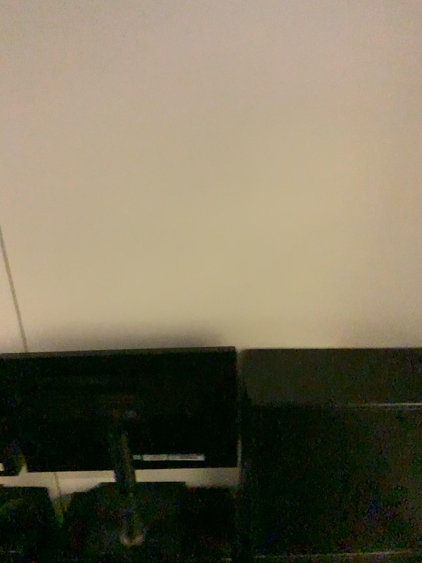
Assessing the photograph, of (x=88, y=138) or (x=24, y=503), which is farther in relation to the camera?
(x=24, y=503)

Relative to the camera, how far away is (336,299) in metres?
1.11

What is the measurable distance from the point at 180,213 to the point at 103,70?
1.06 ft

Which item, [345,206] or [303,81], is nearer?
[303,81]

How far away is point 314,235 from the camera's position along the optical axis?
3.42ft

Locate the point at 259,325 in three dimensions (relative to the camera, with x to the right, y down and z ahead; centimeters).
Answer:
(12, 12, 115)

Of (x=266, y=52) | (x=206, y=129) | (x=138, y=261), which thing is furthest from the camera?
(x=138, y=261)

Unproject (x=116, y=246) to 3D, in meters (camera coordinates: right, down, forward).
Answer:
(-0.21, -0.07, 1.07)

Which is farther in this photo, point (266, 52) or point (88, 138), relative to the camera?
point (88, 138)

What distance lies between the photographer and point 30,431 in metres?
1.23

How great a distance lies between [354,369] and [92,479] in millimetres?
830

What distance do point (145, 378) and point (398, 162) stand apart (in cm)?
73

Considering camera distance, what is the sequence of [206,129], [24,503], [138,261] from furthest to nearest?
[24,503] → [138,261] → [206,129]

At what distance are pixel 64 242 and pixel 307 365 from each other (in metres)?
0.65

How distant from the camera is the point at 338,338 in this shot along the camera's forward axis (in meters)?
1.15

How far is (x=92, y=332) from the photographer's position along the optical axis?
3.82 ft

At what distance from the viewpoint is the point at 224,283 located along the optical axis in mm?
1101

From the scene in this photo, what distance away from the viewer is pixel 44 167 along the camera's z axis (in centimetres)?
100

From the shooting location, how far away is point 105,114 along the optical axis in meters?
0.95

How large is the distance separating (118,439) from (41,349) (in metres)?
0.30

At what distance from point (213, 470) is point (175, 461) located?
13 centimetres

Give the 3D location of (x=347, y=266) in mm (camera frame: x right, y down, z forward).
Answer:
(314, -21, 1072)

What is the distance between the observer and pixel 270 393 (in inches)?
45.4
